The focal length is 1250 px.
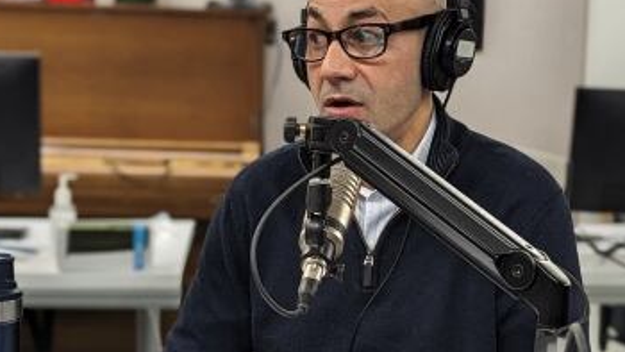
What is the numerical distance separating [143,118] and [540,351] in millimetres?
3846

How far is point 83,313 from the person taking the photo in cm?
463

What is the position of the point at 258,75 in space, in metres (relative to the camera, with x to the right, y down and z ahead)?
(-0.21, -0.38, 4.79)

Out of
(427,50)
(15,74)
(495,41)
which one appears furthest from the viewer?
(495,41)

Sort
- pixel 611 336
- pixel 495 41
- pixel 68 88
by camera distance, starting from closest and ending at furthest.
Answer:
pixel 611 336 < pixel 68 88 < pixel 495 41

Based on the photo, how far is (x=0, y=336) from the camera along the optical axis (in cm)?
122

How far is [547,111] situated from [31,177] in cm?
315

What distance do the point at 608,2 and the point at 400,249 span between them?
3.95m

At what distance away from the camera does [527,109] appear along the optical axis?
5.74 m

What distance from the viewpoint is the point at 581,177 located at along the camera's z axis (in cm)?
336

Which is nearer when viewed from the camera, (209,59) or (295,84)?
(209,59)

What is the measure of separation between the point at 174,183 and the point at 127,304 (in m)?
1.43

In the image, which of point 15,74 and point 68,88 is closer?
point 15,74

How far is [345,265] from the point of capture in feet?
5.65

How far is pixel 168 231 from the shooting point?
3.42 m

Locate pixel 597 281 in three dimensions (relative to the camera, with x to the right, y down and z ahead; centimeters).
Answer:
(71, 26, 311)

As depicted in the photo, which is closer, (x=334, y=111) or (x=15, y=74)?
(x=334, y=111)

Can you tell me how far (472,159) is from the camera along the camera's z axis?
1.80 metres

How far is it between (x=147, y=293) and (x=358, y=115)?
1324 millimetres

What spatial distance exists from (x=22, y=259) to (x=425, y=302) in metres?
1.67

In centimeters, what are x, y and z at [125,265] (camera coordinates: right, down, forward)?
(-45, 21, 304)

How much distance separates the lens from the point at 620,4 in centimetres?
538

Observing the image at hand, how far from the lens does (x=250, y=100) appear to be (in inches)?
188
